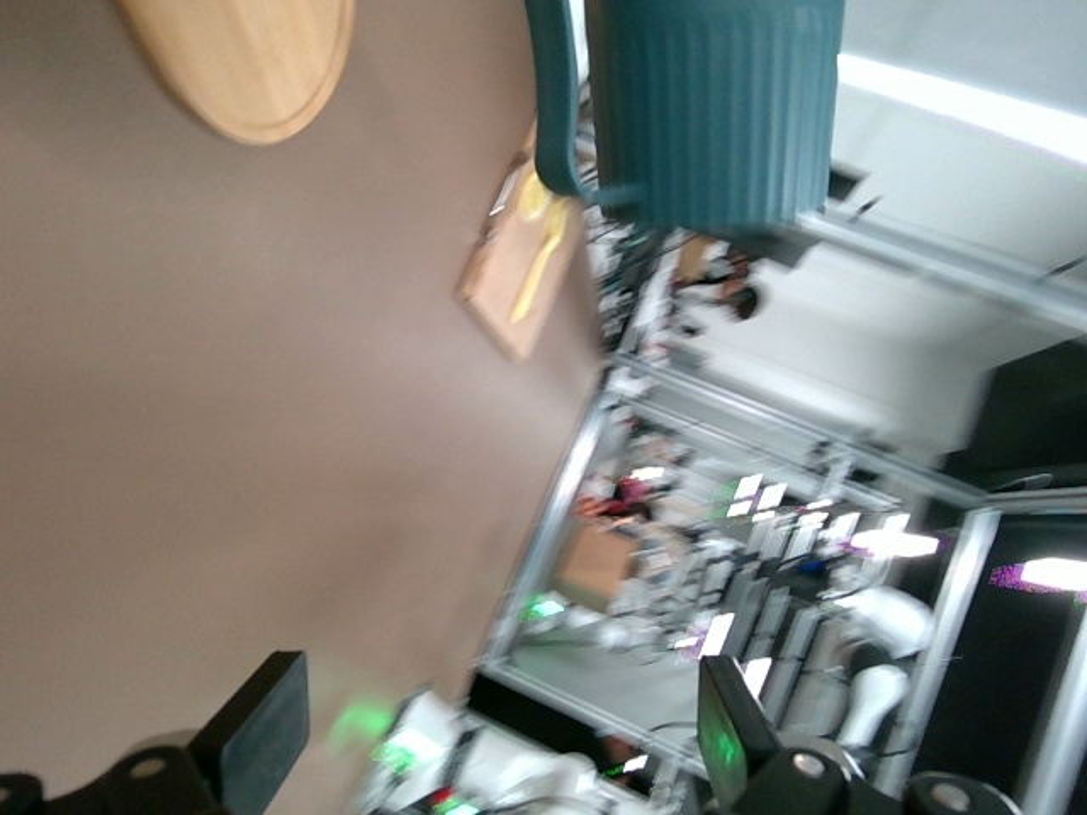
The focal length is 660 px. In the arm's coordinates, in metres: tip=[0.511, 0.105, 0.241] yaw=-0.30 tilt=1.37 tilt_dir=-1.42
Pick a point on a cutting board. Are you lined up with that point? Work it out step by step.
Cutting board: pixel (255, 67)
Going straight down, the gripper lands: left of the image
Gap right in the image ≈ 0.202 m
Gap up in the image ≈ -0.056 m
Image right, in the arm's axes = (cos(yaw), sin(yaw)) = (cos(-0.30), sin(-0.30)) = (0.955, -0.296)
Image up, in the arm's axes = (-sin(yaw), cos(yaw)) = (0.296, 0.955)
Move = gap right × image right + gap up × image up = 0.202 × (0.955, -0.296) + (-0.056) × (0.296, 0.955) = (0.176, -0.113) m
Target = tip + move = (0.511, 0.105) + (0.176, -0.113) = (0.687, -0.008) m
Length of the move = √(0.176² + (-0.113)²) = 0.209 m
Lined up (within 0.02 m)? 0.209 ≥ 0.02, so no
